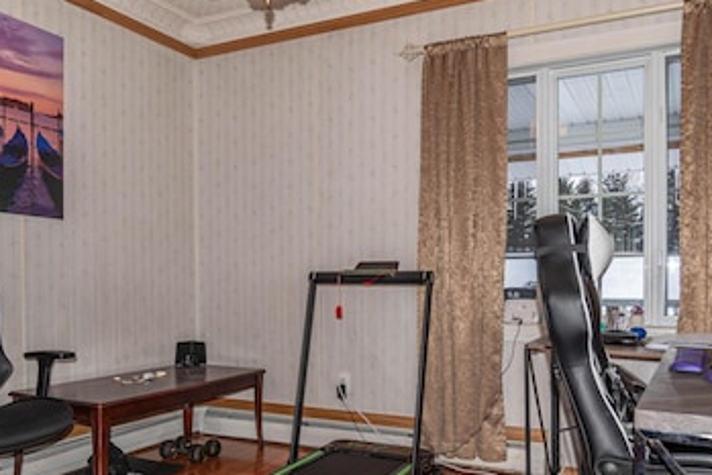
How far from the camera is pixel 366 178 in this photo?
4045mm

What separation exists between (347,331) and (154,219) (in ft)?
4.98

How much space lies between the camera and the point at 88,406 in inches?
114

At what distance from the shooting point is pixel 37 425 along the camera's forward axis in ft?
8.39

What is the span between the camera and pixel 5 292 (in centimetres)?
328

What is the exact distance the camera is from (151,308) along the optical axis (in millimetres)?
4201

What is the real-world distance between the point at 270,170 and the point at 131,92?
1.01m

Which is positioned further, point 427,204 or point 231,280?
point 231,280

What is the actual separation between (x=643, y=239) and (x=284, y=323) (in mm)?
2257

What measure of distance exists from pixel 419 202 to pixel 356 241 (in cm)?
50

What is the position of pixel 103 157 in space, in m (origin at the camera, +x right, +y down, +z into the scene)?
(-1.56, -0.48, 3.93)

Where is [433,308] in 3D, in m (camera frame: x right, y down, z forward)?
(0.45, 0.42, 3.66)

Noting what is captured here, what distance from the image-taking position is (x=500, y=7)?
3.77 meters

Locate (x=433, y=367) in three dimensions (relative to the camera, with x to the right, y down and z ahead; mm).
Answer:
(451, 767, 3641)

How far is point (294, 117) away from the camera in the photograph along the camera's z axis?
432 centimetres

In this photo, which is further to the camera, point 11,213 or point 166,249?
point 166,249

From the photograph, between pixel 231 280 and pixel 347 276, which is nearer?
pixel 347 276

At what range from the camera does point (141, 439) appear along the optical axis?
397cm

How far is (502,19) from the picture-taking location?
3.75 meters

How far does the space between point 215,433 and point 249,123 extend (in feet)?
7.22

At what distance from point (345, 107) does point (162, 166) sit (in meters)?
1.33
